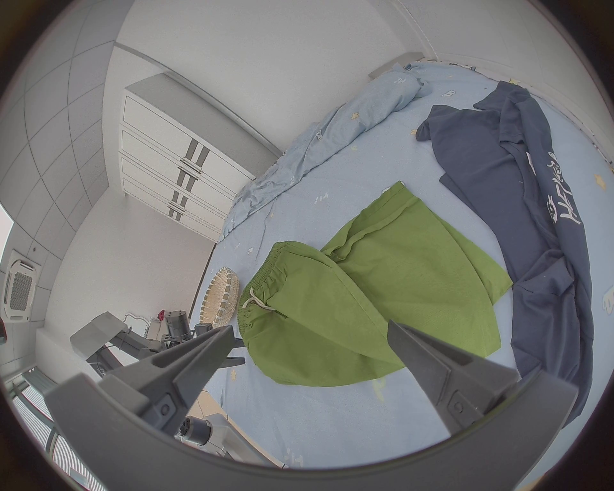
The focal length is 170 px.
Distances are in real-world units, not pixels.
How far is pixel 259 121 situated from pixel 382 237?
173.6cm

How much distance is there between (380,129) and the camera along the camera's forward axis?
44.7 cm

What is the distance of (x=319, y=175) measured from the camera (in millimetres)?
578

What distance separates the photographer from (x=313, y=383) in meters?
0.210

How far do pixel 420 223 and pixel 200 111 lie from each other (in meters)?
1.839

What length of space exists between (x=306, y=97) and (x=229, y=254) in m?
1.443

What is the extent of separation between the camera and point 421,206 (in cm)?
24.5

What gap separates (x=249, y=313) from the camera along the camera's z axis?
357mm

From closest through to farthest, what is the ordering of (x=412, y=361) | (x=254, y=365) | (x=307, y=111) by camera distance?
(x=412, y=361), (x=254, y=365), (x=307, y=111)

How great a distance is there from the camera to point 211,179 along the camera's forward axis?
1.393 meters

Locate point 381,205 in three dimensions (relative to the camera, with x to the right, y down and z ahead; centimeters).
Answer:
(15.1, -8.1, 30.7)

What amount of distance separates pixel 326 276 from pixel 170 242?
2774mm

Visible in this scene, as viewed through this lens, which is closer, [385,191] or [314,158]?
[385,191]

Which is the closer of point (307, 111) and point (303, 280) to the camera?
point (303, 280)

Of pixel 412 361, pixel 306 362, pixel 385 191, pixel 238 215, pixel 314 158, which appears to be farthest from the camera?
pixel 238 215

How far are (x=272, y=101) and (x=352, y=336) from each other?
178.8 cm

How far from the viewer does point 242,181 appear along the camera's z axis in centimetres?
142.3

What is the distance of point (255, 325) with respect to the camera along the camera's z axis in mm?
332

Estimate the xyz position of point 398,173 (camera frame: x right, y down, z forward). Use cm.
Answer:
(20.7, -16.3, 32.4)

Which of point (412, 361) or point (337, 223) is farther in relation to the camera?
point (337, 223)

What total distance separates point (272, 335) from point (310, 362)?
0.353 ft

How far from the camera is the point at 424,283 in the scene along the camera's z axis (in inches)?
7.68

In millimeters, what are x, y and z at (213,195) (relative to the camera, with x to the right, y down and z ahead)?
(-983, -534, 1582)
